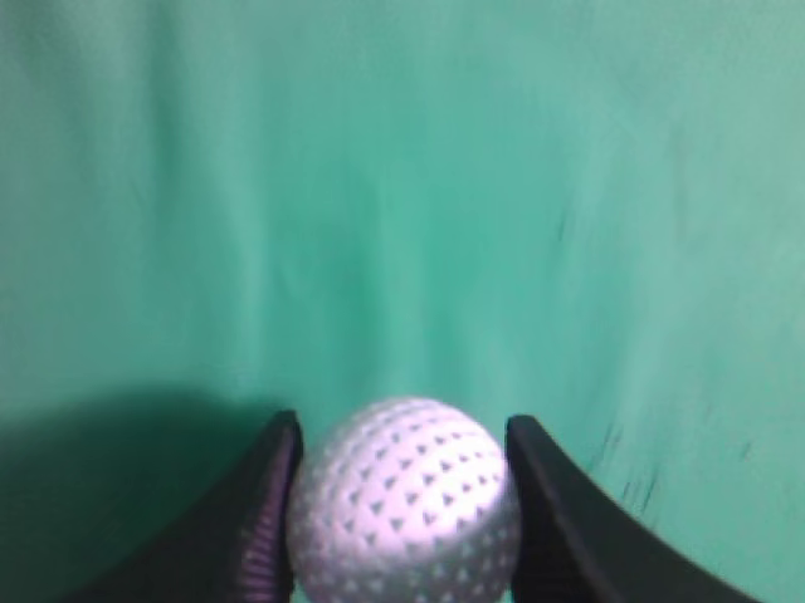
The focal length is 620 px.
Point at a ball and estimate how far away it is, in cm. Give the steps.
Position in the image: (404, 505)
Edge pixels: (289, 500), (517, 500)
Size in the image = 517 - 289 = 228 px
Physical size: about 3.5 cm
Distance from the camera = focal length * physical size / size in the image = 620 * 3.5 / 228 = 9.5 cm
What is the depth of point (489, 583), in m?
0.09
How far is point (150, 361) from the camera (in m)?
0.19
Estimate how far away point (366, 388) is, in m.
0.19
